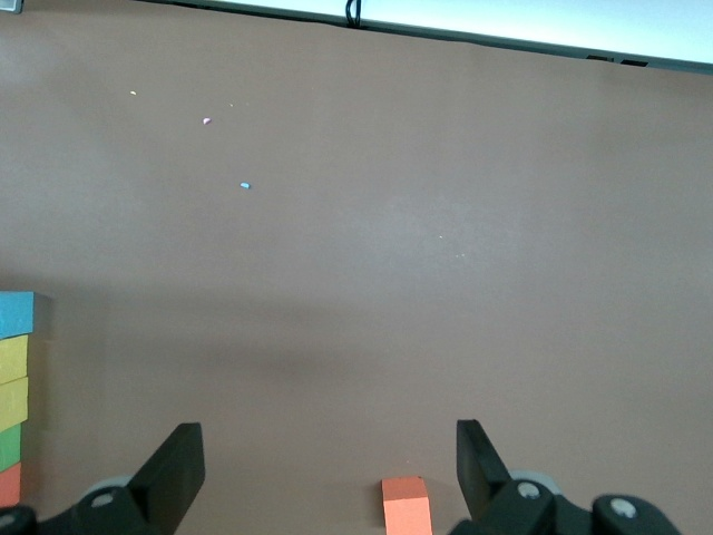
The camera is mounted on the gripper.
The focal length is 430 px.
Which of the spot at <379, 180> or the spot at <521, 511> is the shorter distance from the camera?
spot at <521, 511>
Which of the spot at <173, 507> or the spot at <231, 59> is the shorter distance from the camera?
spot at <173, 507>
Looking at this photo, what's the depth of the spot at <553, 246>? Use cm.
61.8
